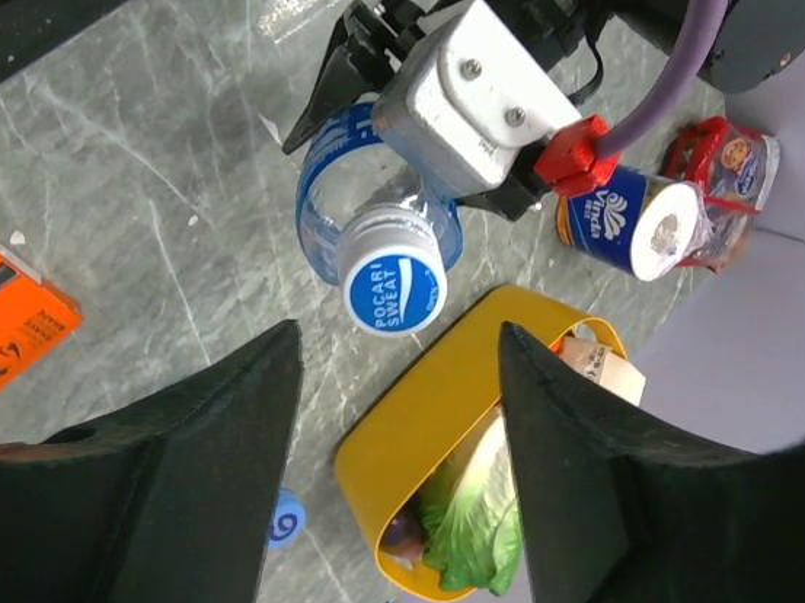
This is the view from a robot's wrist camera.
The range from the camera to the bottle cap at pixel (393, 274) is 15.6cm.
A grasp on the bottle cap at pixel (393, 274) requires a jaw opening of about 2.9cm.
